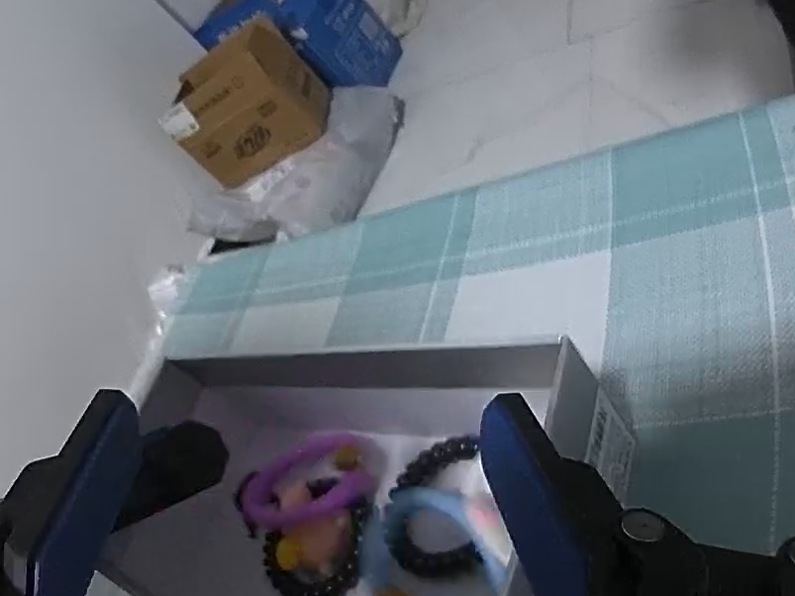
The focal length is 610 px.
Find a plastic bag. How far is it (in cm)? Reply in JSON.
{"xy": [318, 189], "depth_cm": 110.4}
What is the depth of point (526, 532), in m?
0.083
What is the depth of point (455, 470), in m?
0.197
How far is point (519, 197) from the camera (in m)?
0.270
